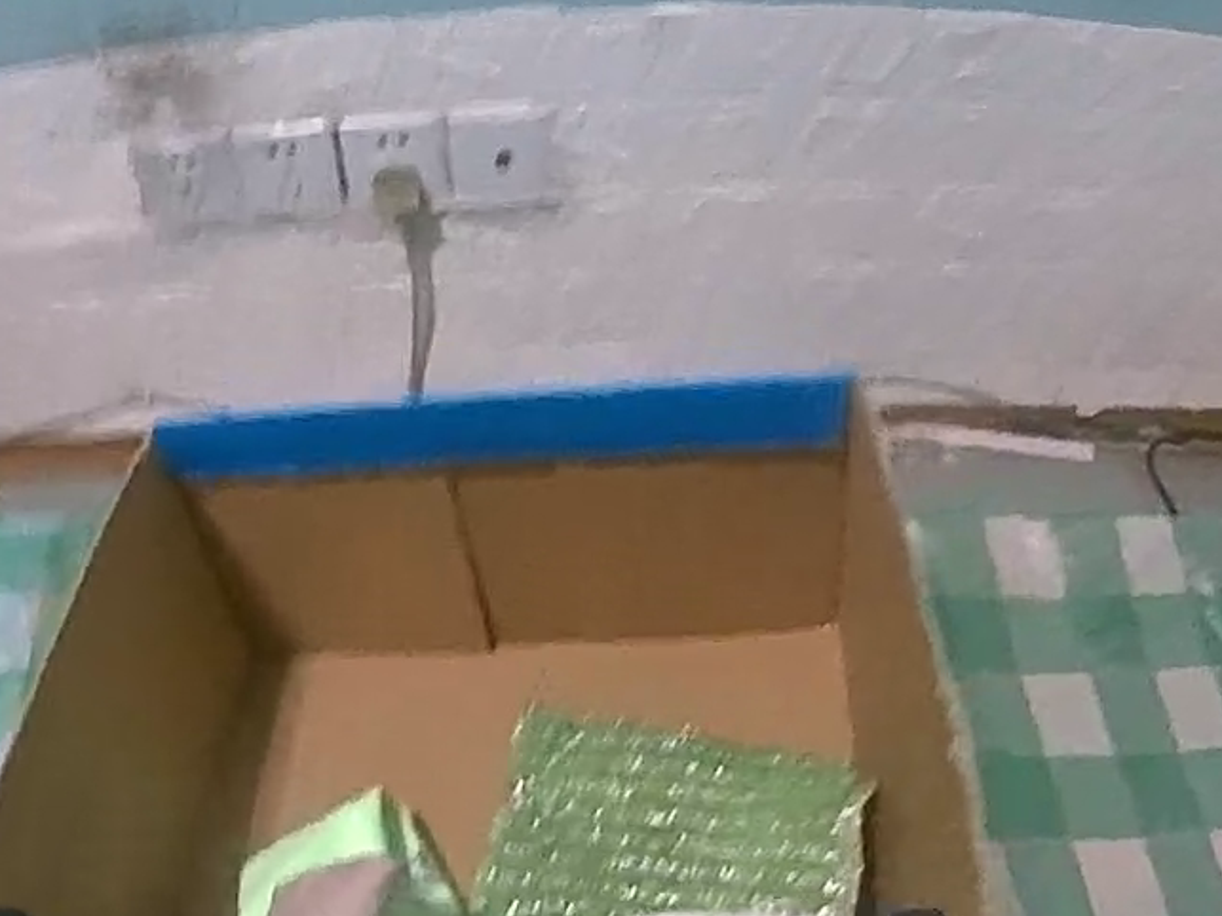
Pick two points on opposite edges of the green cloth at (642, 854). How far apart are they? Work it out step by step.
True size ≈ 10.4 cm
Opposite edges: (493, 832), (860, 888)
Size in pixels = √((860 - 493)² + (888 - 832)²) = 371 px
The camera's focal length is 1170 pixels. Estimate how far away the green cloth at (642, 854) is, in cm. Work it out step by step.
Distance = focal length · true size / size in pixels = 1170 · 10.4 / 371 = 32.8 cm
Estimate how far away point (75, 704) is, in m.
0.315
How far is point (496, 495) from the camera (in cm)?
37.4
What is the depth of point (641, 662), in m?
0.413
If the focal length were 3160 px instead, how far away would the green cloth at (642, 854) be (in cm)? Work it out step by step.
Distance = focal length · true size / size in pixels = 3160 · 10.4 / 371 = 88.6 cm
